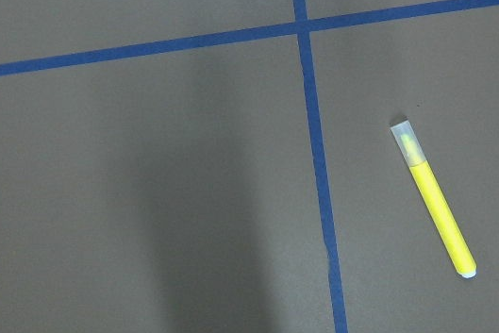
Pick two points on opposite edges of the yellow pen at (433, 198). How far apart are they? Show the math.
Real size ≈ 13.8 cm
Endpoints: (399, 124), (470, 277)
Apparent size = √((470 − 399)² + (277 − 124)²) = 169 px
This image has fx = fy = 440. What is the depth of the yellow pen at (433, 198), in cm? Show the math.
Distance from the camera = focal length × real size / apparent size = 440 × 13.8 / 169 = 35.9 cm
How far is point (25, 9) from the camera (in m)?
0.359
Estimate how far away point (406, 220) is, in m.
0.356
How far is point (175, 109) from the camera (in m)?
0.358
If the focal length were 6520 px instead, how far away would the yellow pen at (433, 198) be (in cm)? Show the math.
Distance from the camera = focal length × real size / apparent size = 6520 × 13.8 / 169 = 532.4 cm
